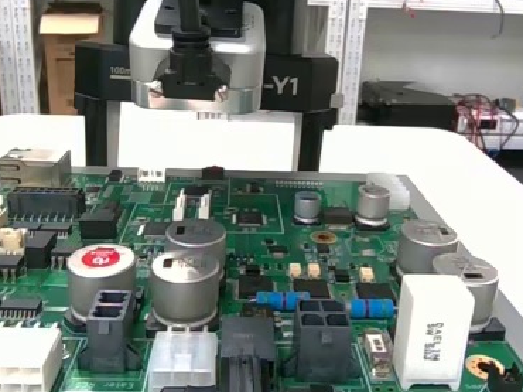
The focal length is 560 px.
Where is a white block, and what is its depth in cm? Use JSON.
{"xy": [434, 326], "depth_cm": 13.9}
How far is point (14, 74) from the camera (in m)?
2.44
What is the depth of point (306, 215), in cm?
23.2
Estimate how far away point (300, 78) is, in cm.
23.2
